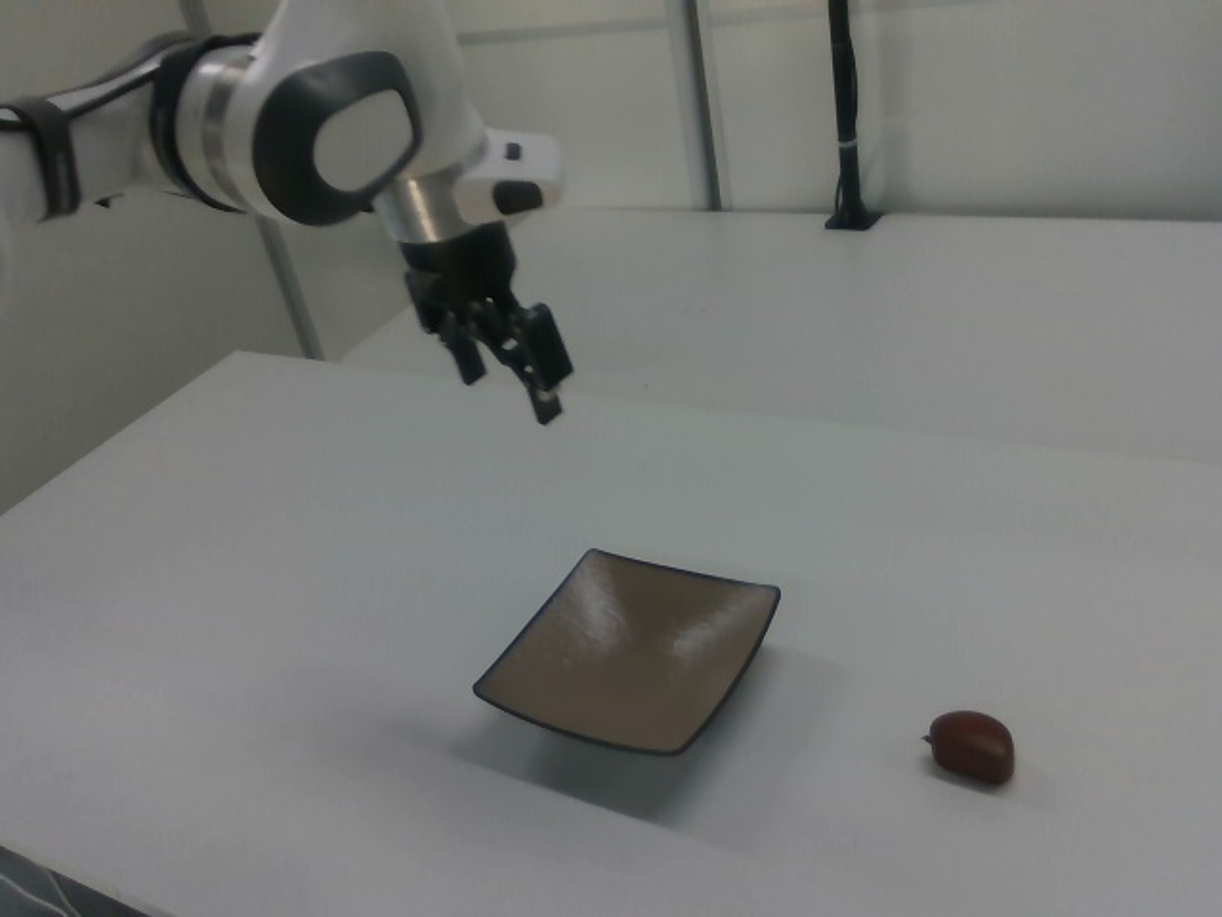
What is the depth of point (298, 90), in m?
0.633
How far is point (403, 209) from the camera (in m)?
0.746
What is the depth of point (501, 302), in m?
0.810
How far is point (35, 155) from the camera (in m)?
0.634
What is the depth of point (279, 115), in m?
0.628
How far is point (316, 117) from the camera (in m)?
0.633
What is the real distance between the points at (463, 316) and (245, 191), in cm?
22.1
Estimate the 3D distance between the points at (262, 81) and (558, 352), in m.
0.273
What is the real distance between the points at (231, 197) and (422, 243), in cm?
14.6
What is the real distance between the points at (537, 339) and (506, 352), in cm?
3.7
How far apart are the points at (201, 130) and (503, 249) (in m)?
0.216
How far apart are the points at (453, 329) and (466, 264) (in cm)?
9.2
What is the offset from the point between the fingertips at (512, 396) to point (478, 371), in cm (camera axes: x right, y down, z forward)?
-3.0, -2.1, 2.5
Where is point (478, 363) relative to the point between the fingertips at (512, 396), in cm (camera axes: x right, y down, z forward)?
-2.9, -2.7, 2.2
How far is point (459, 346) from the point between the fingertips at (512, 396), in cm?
5.7
